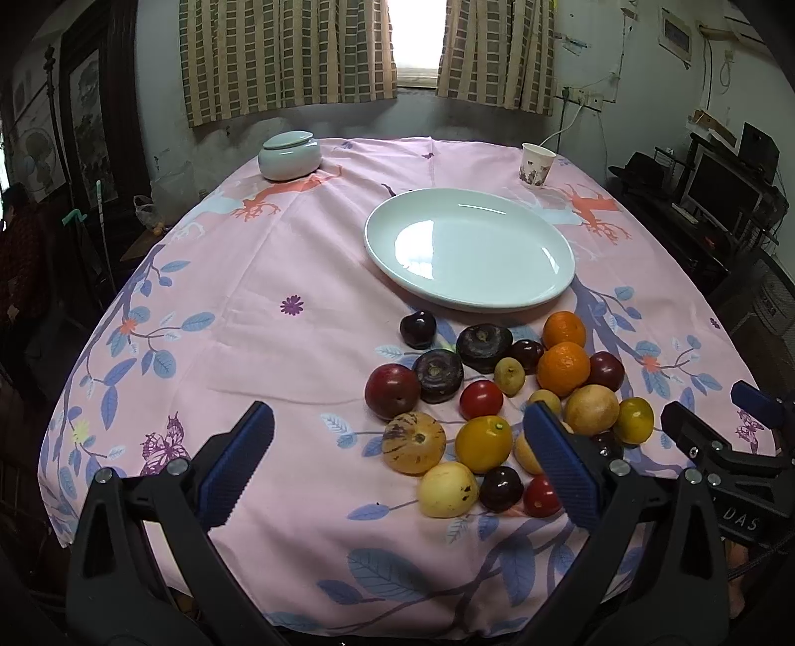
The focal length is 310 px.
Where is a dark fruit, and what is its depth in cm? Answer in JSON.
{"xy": [440, 371], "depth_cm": 23.0}
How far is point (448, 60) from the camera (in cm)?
80.3
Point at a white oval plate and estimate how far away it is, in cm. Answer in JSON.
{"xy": [465, 250], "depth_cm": 36.6}
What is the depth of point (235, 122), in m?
1.018
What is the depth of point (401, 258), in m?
0.351
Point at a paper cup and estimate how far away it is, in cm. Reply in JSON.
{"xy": [536, 160], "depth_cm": 49.1}
